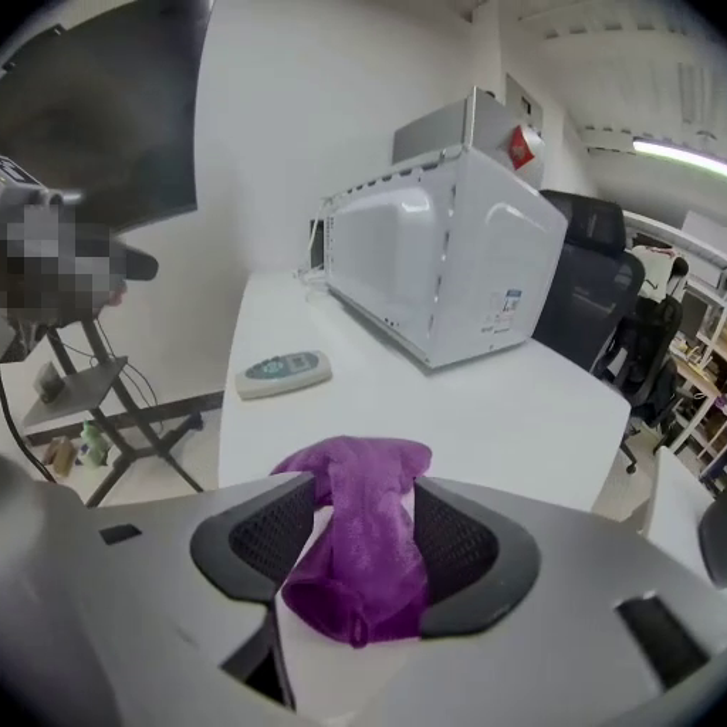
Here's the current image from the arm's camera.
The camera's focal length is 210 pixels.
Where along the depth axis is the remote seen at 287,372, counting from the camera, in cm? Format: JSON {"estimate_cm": 23.7}
